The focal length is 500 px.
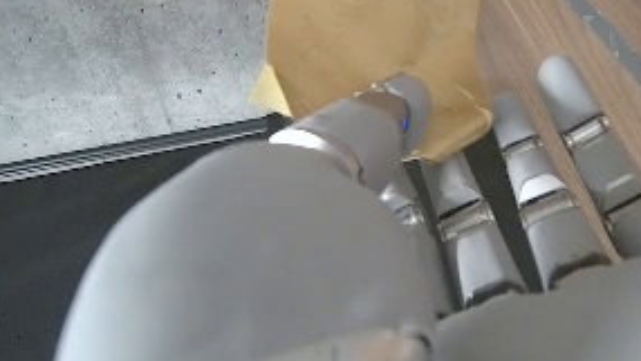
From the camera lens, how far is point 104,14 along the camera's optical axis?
0.815 metres

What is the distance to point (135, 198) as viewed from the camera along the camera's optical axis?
0.752m

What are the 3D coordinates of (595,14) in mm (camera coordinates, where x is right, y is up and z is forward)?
(239, 134, 394)

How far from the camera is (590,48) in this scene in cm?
40.7

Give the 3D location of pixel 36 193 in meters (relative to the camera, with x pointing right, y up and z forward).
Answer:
(-0.378, -0.016, 0.796)

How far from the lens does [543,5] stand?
1.616 ft

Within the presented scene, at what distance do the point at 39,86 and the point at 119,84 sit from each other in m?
0.112

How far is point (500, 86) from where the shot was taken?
0.651 metres

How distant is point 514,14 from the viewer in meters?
0.578

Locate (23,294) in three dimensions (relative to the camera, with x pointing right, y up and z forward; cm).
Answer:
(-32.3, -11.8, 65.3)

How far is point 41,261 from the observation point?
691mm

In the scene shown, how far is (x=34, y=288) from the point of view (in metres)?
0.658

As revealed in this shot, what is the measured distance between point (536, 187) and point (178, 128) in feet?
2.842

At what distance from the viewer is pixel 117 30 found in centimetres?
83.0

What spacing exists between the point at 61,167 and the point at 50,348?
0.324m
